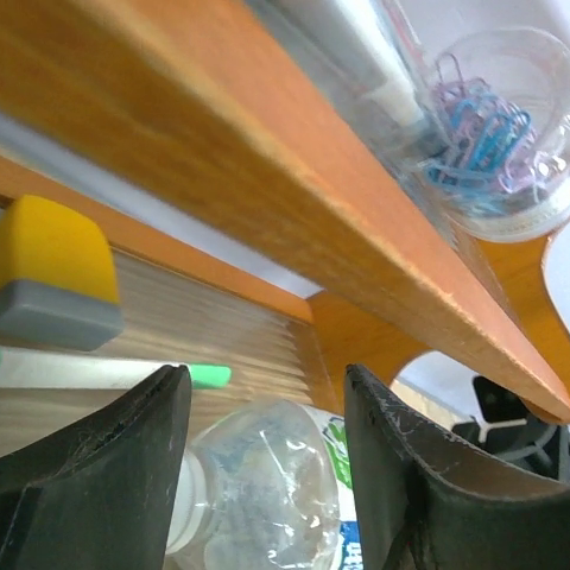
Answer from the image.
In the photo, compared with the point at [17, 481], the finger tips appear higher.
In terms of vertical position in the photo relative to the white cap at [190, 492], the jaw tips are further up.
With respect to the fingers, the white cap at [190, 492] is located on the left.
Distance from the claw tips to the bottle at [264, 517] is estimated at 42 millimeters.
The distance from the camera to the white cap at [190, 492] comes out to 142 millimeters.
